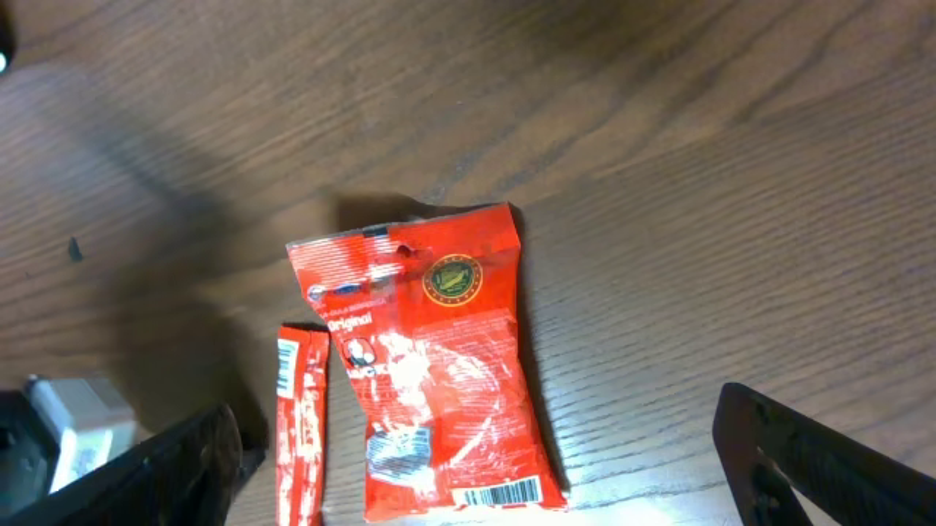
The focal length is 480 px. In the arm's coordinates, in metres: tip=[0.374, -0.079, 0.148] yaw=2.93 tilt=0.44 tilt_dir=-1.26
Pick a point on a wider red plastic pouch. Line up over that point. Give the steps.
Wider red plastic pouch: at (438, 364)
Going straight down, the gripper lands at: (534, 313)
Offset right in the picture ≈ -0.042 m
Offset up in the picture ≈ -0.020 m
Picture right, in the arm's axes = (cos(yaw), sin(yaw)) = (cos(2.93), sin(2.93)) = (-0.978, 0.210)
Picture up, in the arm's axes = (-sin(yaw), cos(yaw)) = (-0.210, -0.978)
Move = offset right * picture right + offset up * picture up = -0.042 * (-0.978, 0.210) + (-0.020) * (-0.210, -0.978) = (0.045, 0.011) m
Goal = tip + move = (0.374, -0.079) + (0.045, 0.011) = (0.419, -0.068) m
Length of the move = sqrt(0.045^2 + 0.011^2) = 0.046 m
Lined up already (within 0.02 m)? 0.046 >= 0.02, so no
